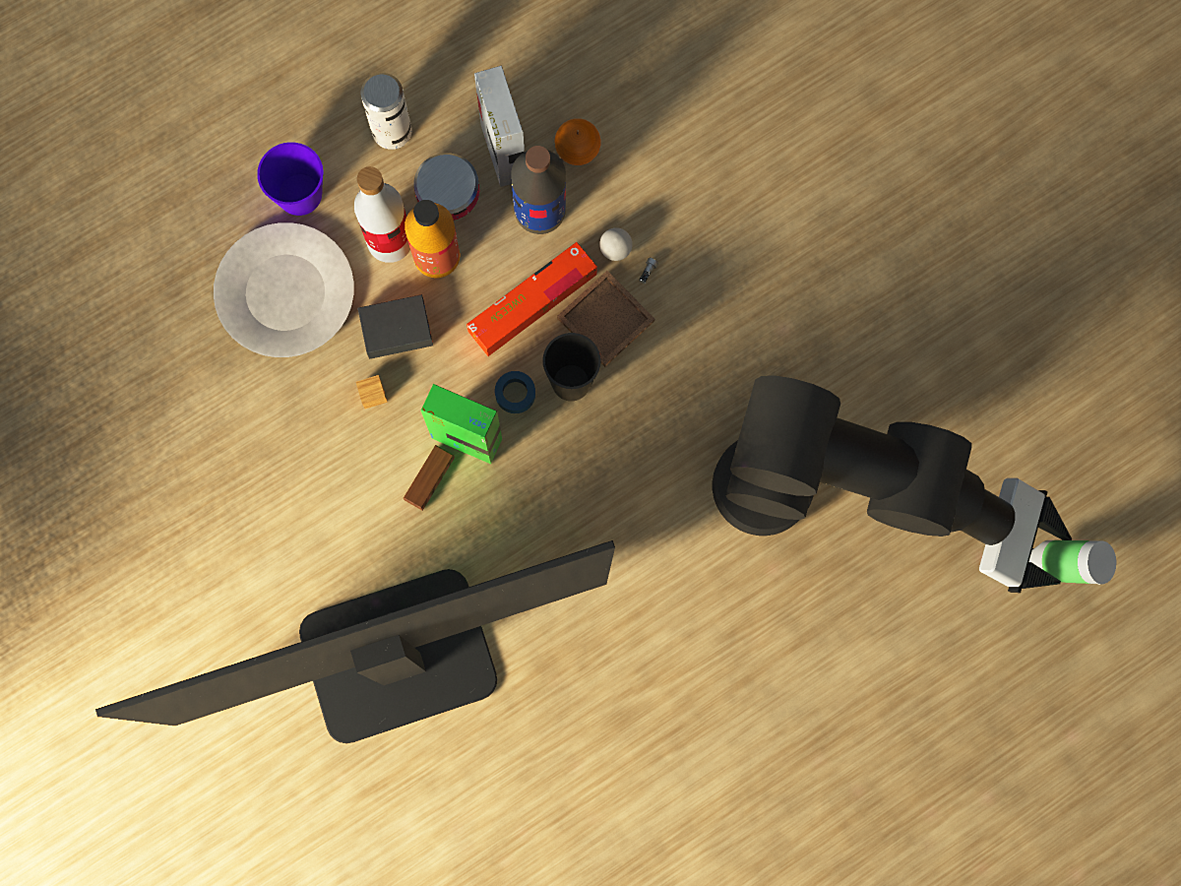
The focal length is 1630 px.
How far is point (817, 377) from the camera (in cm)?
213.0
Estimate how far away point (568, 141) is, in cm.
213.3
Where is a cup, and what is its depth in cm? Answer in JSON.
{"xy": [291, 177], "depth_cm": 216.8}
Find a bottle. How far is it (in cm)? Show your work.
Pixel: (1076, 560)
Edges: (1029, 562), (1115, 562)
Size in pixels = 1115 - 1029 = 86 px
Actual size ≈ 10.1 cm
Distance = focal length × actual size / size in pixels = 1630 × 10.1 / 86 = 191.4 cm
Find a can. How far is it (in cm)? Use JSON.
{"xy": [386, 110], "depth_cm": 205.5}
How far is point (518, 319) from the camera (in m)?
2.099
